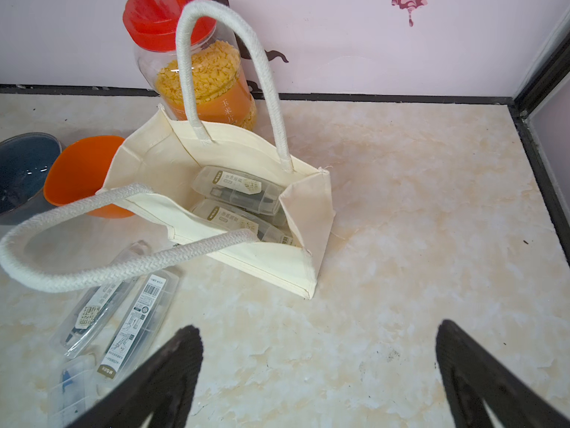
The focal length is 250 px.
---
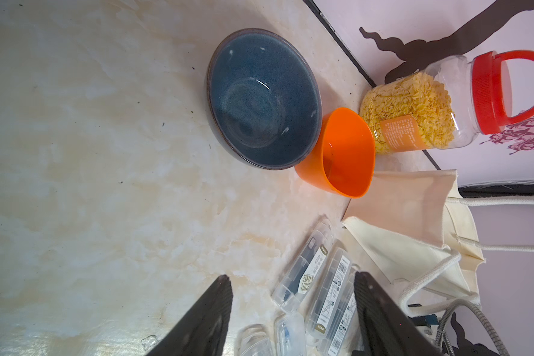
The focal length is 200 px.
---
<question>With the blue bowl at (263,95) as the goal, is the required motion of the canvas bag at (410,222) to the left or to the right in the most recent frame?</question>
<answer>left</answer>
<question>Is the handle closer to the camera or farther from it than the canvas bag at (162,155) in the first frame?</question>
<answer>closer</answer>
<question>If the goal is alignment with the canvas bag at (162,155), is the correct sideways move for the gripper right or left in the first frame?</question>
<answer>left</answer>
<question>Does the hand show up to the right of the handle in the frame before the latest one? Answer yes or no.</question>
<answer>yes</answer>
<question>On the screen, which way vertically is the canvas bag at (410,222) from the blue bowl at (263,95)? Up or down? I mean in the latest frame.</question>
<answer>down</answer>
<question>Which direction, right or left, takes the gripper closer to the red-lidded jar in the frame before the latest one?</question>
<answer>left</answer>
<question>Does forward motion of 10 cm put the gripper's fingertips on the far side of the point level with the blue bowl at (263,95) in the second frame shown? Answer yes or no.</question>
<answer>no</answer>
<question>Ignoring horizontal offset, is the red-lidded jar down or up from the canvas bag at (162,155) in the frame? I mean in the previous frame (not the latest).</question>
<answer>up</answer>
